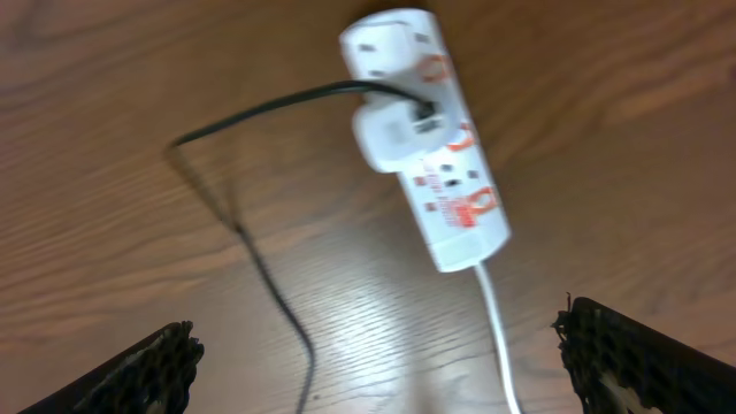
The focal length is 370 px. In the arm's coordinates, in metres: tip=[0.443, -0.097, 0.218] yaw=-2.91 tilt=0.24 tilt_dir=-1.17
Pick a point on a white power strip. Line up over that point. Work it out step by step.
White power strip: pixel (395, 52)
Spot straight below the gripper: (376, 193)
Gap right in the image ≈ 0.011 m
Gap up in the image ≈ 0.109 m
Image right, in the arm's axes = (cos(yaw), sin(yaw)) = (cos(-2.91), sin(-2.91)) = (-0.973, -0.230)
Image up, in the arm's axes = (-sin(yaw), cos(yaw)) = (0.230, -0.973)
Move = gap right × image right + gap up × image up = 0.011 × (-0.973, -0.230) + 0.109 × (0.230, -0.973) = (0.014, -0.109) m
Target = tip + move = (0.443, -0.097) + (0.014, -0.109) = (0.457, -0.206) m
Distance to move = √(0.014² + (-0.109)²) = 0.110 m
Lined up to begin with (within 0.02 m)? 0.110 ≥ 0.02, so no
